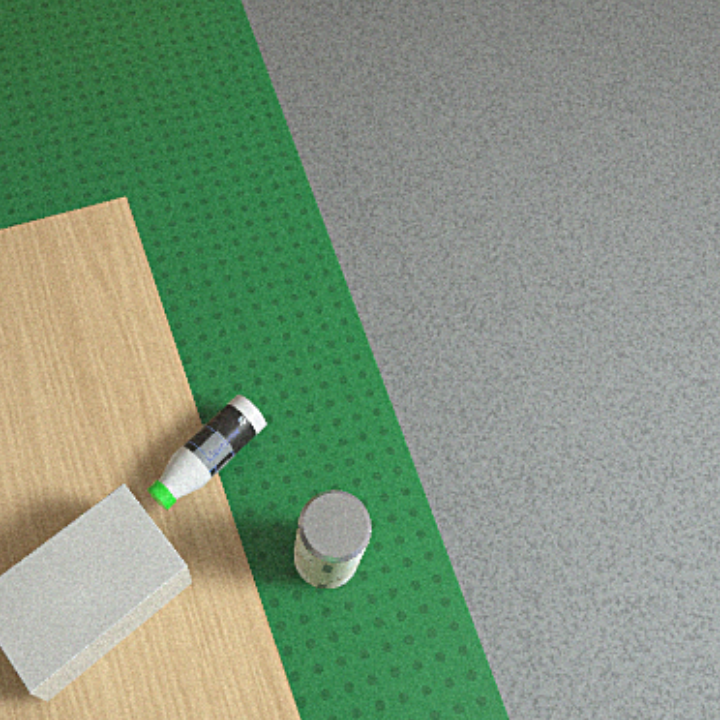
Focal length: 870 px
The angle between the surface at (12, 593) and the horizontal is 0 degrees.
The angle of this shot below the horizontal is 64 degrees.
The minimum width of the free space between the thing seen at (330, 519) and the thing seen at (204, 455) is 10cm.
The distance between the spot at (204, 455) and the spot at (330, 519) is 17cm.
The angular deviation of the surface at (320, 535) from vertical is 89 degrees.
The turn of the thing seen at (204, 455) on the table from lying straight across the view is 49 degrees.
